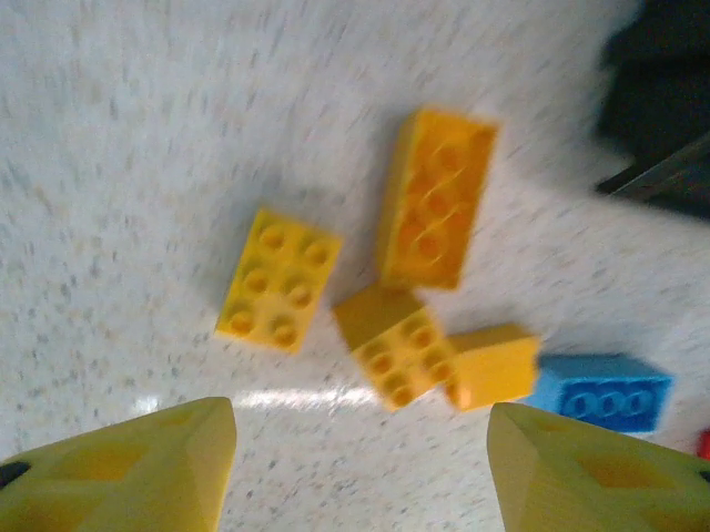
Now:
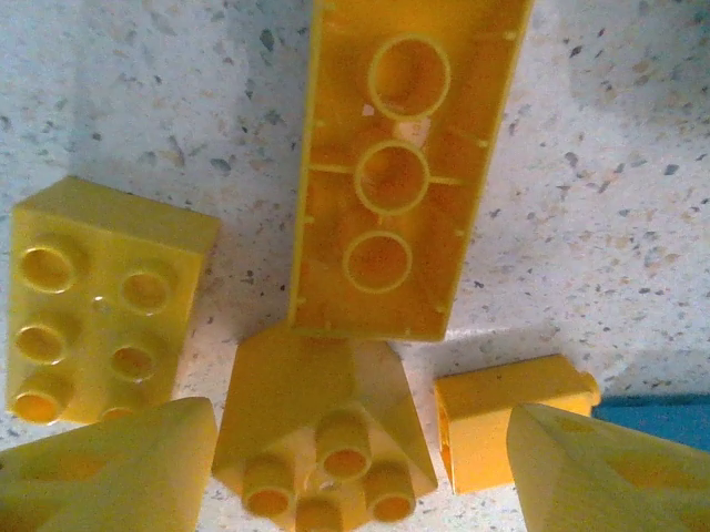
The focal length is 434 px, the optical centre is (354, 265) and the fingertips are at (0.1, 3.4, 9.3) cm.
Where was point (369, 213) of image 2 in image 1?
[426, 222]
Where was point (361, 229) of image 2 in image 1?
[422, 229]
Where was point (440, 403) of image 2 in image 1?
[452, 346]
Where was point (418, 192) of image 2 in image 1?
[448, 211]
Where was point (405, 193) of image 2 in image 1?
[443, 211]
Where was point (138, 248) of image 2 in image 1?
[312, 235]
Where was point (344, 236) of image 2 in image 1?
[414, 233]
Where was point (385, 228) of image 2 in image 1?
[432, 230]
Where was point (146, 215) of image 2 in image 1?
[310, 224]
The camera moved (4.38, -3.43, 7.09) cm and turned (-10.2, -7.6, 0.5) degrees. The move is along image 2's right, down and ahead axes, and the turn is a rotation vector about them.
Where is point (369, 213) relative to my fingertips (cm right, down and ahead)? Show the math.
In image 1: (426, 222)
Lens distortion: small
With the camera's turn undone = (426, 222) rotated by (10.2, 7.6, -0.5) degrees = (490, 138)
Shift in x = 490 - 369 = 121 px
Pixels from centre = 490 - 354 = 136 px
Depth = (focal length * move right - pixels from centre * move ahead) / shift = (434 * 4.38 - 136 * 7.09) / 121 = (1900.92 - 964.24) / 121 = 936.68 / 121 = 7.7 cm
Right of the camera = (x - centre x) * depth / focal length = (369 - 354) * 7.7 / 434 = 0.3 cm
Down from the camera = (y - centre y) * depth / focal length = (213 - 265) * 7.7 / 434 = -0.9 cm
From the fingertips = (right, down, depth) - fingertips = (0.3, -0.9, 7.7) - (0.1, 3.4, 9.3) = (0.2, -4.3, -1.6) cm
Would closing now pinch that exact spot? no
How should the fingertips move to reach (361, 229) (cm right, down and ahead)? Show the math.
In image 1: (422, 229)
Lens distortion: small
With the camera's turn undone = (422, 229) rotated by (10.2, 7.6, -0.5) degrees = (485, 146)
Shift in x = 485 - 361 = 124 px
Pixels from centre = 485 - 354 = 131 px
Depth = (focal length * move right - pixels from centre * move ahead) / shift = (434 * 4.38 - 131 * 7.09) / 124 = (1900.92 - 928.79) / 124 = 972.13 / 124 = 7.8 cm
Right of the camera = (x - centre x) * depth / focal length = (361 - 354) * 7.8 / 434 = 0.1 cm
Down from the camera = (y - centre y) * depth / focal length = (229 - 265) * 7.8 / 434 = -0.6 cm
From the fingertips = (right, down, depth) - fingertips = (0.1, -0.6, 7.8) - (0.1, 3.4, 9.3) = (0.0, -4.0, -1.5) cm
Would closing now pinch that exact spot? no
